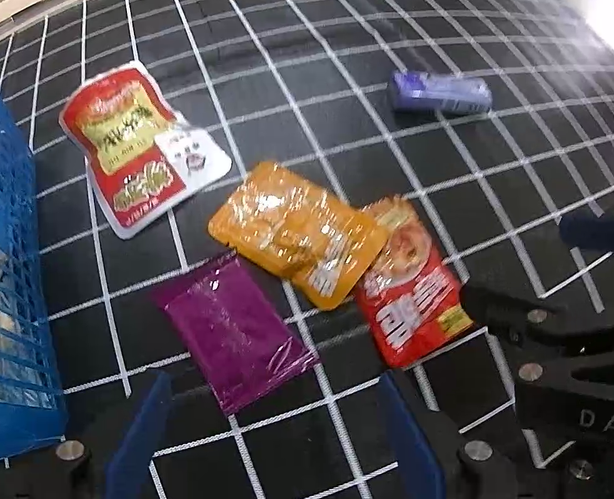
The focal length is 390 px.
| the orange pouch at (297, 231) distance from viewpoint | 0.22m. |
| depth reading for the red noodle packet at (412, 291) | 0.21m. |
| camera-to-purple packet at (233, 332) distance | 0.19m. |
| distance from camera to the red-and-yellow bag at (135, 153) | 0.22m. |
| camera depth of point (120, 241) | 0.22m. |
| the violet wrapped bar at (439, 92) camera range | 0.25m. |
